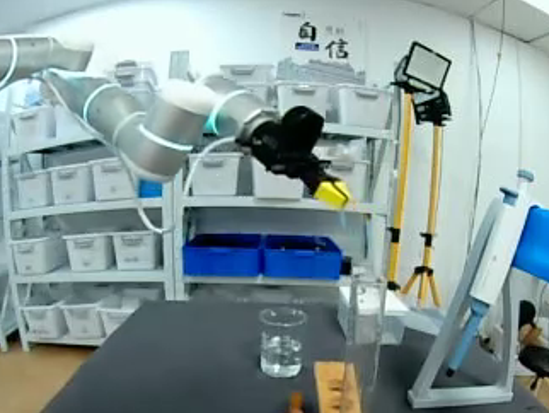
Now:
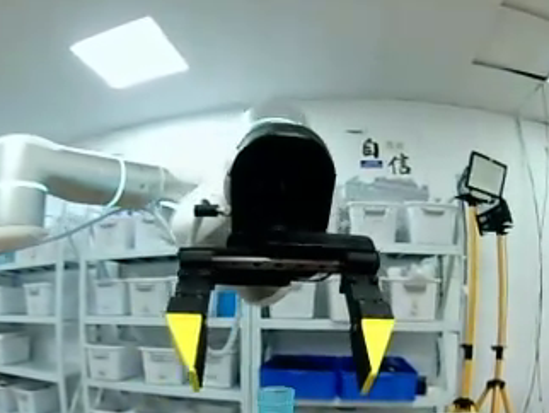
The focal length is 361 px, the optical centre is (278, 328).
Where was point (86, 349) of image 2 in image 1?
[11, 245]
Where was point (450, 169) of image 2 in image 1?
[390, 57]
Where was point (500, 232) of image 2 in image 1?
[437, 124]
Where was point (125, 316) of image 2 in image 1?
[48, 206]
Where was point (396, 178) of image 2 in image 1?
[332, 61]
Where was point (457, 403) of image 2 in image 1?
[384, 287]
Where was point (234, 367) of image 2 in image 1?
[157, 248]
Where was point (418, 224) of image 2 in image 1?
[349, 106]
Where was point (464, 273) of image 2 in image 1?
[395, 158]
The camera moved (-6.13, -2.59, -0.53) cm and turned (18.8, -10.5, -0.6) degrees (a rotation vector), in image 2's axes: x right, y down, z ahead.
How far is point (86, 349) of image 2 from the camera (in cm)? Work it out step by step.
Same point in image 1: (11, 245)
Lens distortion: too large to triangulate
Estimated depth ≈ 216.8 cm
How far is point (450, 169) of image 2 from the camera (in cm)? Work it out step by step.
Same point in image 1: (390, 57)
Lens distortion: too large to triangulate
Estimated depth ≈ 221.0 cm
